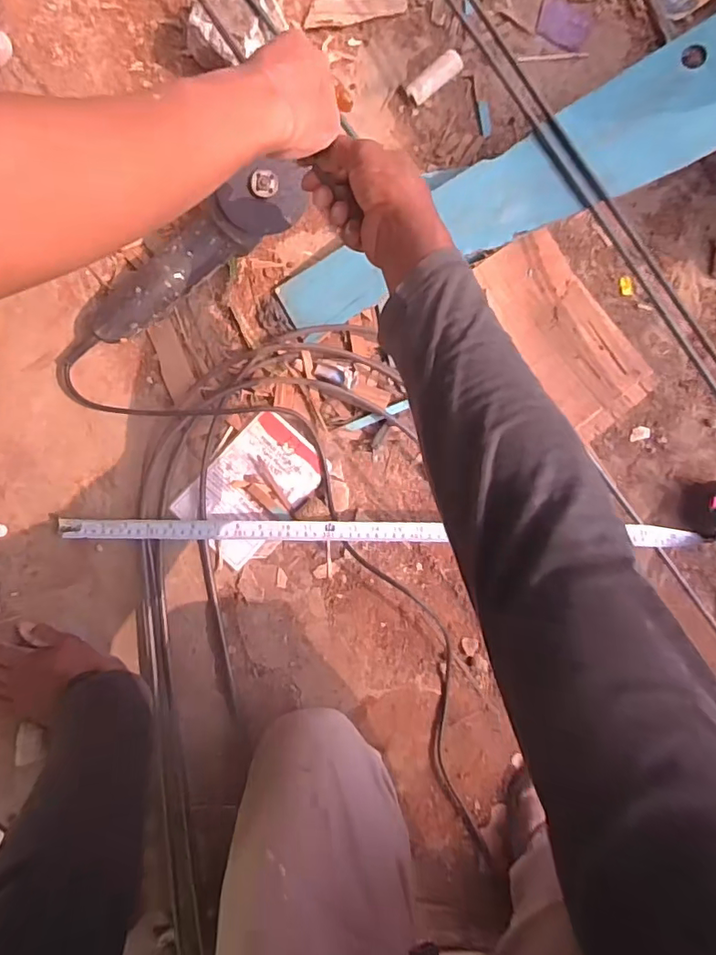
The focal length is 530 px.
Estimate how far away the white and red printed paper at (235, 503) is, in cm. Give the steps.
Opposite edges: (312, 444), (217, 549)
Actual span ≈ 16.9 cm
Span in the image = √((312 − 217)² + (549 − 444)²) = 142 px
Distance from the camera = focal length × actual span ÷ span in the image = 530 × 16.9 ÷ 142 = 63.1 cm
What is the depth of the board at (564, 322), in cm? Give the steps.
Opposite edges: (500, 248), (625, 416)
Actual span ≈ 26.0 cm
Span in the image = √((625 − 500)² + (416 − 248)²) = 209 px
Distance from the camera = focal length × actual span ÷ span in the image = 530 × 26.0 ÷ 209 = 65.9 cm
